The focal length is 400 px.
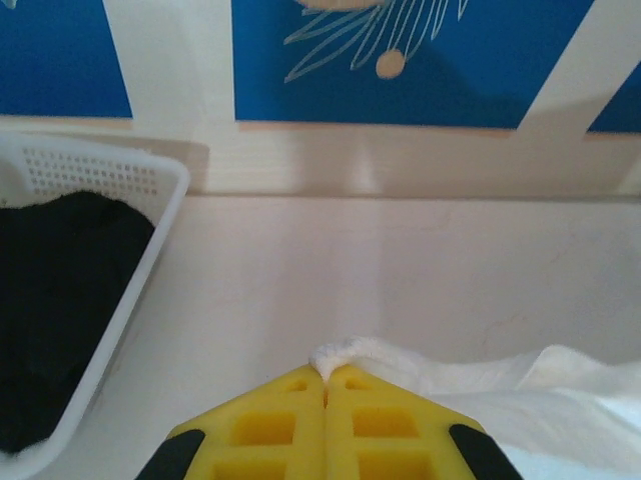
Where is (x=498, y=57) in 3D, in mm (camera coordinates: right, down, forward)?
(224, -230, 493)

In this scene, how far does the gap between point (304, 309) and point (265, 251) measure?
0.102m

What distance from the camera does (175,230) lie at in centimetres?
53.9

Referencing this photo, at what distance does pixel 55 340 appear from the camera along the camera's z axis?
1.029 feet

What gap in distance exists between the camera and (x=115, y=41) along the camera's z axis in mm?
412

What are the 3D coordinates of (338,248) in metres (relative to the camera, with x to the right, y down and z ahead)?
(0.024, 0.013, 0.560)

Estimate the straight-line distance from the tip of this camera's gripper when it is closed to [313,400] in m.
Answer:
0.021

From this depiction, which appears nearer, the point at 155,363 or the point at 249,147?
the point at 155,363

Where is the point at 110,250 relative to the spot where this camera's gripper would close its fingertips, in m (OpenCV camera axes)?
(-0.199, -0.025, 0.275)

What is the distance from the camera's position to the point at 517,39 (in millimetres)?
478

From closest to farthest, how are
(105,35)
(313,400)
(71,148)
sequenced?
(313,400), (105,35), (71,148)

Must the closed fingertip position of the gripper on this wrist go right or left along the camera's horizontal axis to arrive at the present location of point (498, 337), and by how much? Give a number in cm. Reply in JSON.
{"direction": "right", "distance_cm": 22.6}

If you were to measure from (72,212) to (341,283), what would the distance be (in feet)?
1.088

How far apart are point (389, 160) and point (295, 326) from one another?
0.289 m

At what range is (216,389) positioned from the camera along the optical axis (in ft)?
1.363

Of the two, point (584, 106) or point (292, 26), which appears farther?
point (584, 106)

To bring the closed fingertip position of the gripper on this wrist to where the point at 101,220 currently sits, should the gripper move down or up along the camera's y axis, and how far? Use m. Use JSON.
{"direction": "up", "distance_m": 0.056}

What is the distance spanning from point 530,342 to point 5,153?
2.277 ft

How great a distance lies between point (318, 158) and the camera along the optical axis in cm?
57.7

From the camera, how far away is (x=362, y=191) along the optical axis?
0.640 metres

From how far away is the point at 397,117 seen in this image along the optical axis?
0.541 m

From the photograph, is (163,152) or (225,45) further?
(163,152)

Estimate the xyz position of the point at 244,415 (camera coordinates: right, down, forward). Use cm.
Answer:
(-1.4, 3.1, 7.0)

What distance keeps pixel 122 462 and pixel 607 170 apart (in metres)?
0.836

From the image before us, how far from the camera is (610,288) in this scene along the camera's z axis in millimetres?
582

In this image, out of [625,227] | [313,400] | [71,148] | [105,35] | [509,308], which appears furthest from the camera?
[625,227]

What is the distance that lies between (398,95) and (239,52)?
0.680ft
